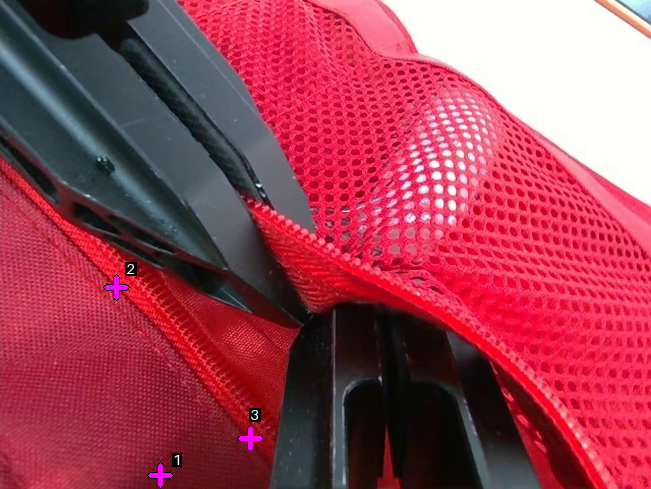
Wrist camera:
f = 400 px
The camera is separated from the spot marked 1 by 0.086m.
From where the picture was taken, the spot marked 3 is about 0.088m away.
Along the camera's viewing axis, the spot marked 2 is 0.096m out.
